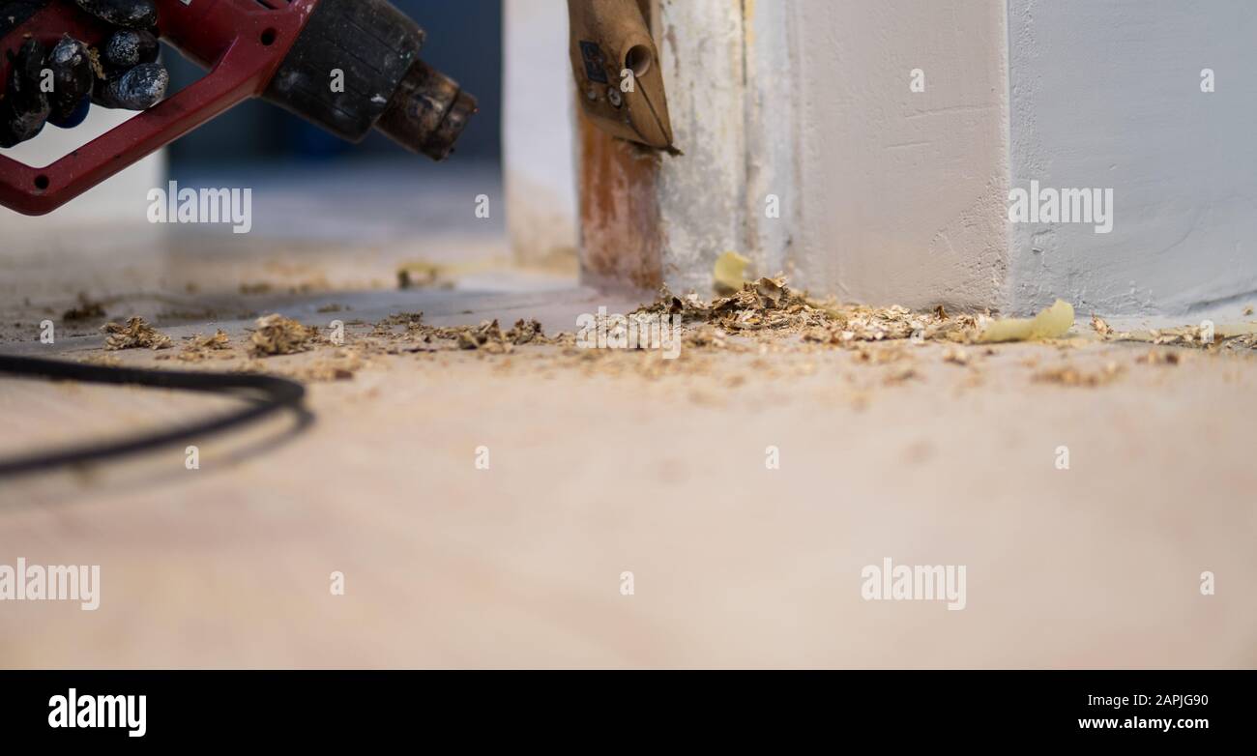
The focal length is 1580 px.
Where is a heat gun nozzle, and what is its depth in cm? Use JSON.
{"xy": [427, 112], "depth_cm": 76.0}
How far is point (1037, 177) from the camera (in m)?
0.69
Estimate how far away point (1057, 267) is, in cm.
70.4
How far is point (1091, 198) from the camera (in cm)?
70.8
